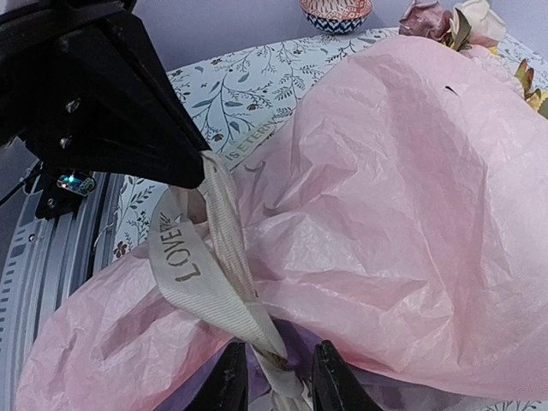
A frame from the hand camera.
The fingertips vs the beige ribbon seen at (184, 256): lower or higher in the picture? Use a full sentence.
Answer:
The fingertips are lower in the picture.
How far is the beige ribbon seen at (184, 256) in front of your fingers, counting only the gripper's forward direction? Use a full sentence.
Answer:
Measured along the approach axis, the fingertips are short of the beige ribbon seen at (184, 256) by 1.2 inches.
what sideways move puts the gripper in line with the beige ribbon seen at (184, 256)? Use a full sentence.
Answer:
The lateral shift required before the jaws line up with the beige ribbon seen at (184, 256) is 1.5 inches to the left.
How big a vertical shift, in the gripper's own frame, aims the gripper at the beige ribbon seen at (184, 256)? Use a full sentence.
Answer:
In the wrist camera image, the vertical offset of the beige ribbon seen at (184, 256) from the gripper's pointing line is 0.8 inches up.
